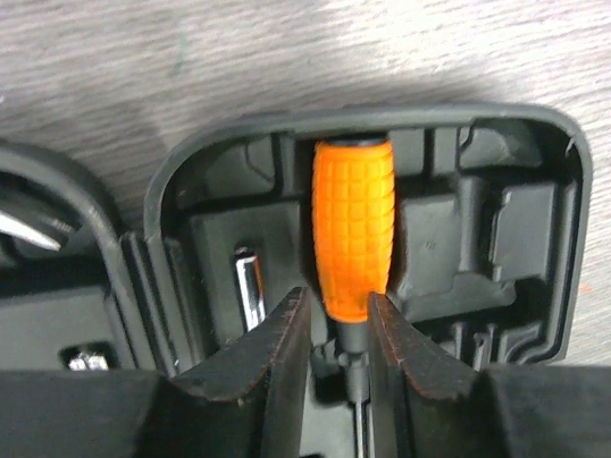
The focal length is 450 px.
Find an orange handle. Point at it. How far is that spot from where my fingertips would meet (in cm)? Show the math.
Where the fingertips would meet: at (336, 298), depth: about 14.9 cm
Orange handle: at (351, 175), depth: about 13.1 cm
Forward = object depth - fingertip depth = 13.1 - 14.9 = -1.8 cm
Right of the fingertips: about 0.5 cm
Down from the fingertips: about -3.8 cm
Total distance = sqrt(forward^2 + right^2 + down^2) = sqrt((-1.8)^2 + 0.5^2 + (-3.8)^2) = 4.2 cm
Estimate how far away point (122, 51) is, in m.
0.131
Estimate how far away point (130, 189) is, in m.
0.147
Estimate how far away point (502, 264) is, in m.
0.160
